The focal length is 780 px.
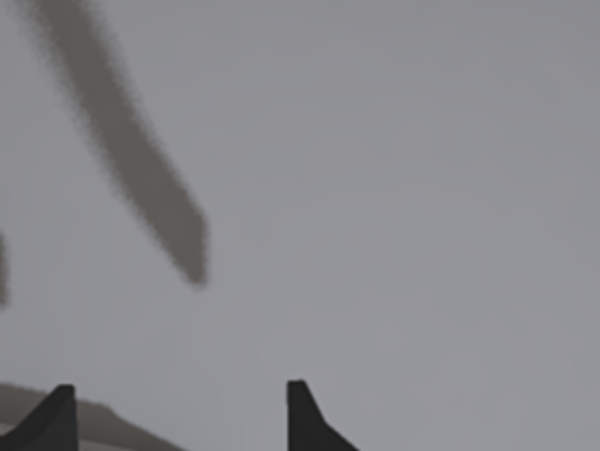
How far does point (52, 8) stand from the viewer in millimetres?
167

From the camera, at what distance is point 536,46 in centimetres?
18.2

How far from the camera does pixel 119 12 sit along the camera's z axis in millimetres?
169

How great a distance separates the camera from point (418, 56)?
17.9 cm

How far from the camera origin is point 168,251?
0.178m

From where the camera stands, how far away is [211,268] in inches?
7.10

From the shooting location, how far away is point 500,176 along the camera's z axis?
18.6 centimetres

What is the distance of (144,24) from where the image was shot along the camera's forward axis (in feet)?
0.557

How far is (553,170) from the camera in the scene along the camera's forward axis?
0.615ft
